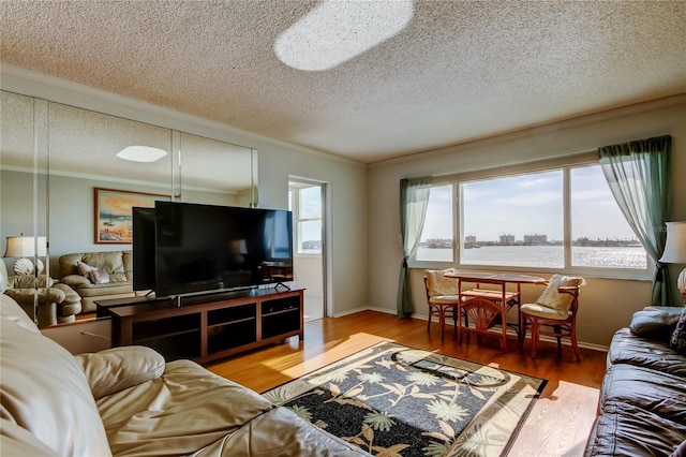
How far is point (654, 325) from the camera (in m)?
2.25
